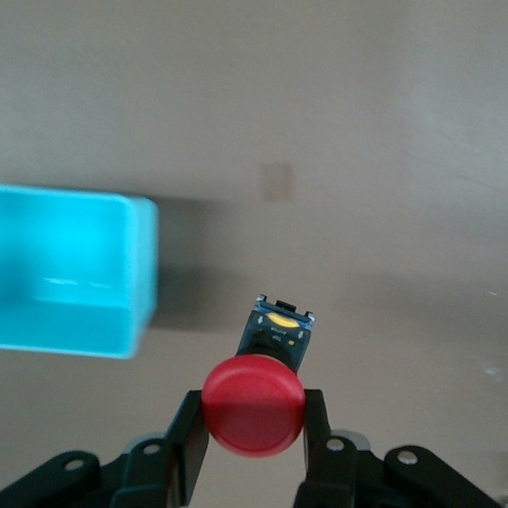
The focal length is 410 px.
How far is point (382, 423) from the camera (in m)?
0.38
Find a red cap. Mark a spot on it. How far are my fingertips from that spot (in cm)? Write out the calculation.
Where the fingertips would meet: at (254, 413), depth ≈ 16.4 cm
Red cap: at (252, 394), depth ≈ 15.0 cm
Forward = object depth - fingertip depth = 15.0 - 16.4 = -1.4 cm
Right of the fingertips ≈ 0.0 cm
Down from the fingertips ≈ -1.2 cm
Straight-line distance = sqrt(forward^2 + right^2 + down^2) = sqrt((-1.4)^2 + 0.0^2 + (-1.2)^2) = 1.8 cm
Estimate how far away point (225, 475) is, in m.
0.39
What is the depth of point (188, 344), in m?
0.36
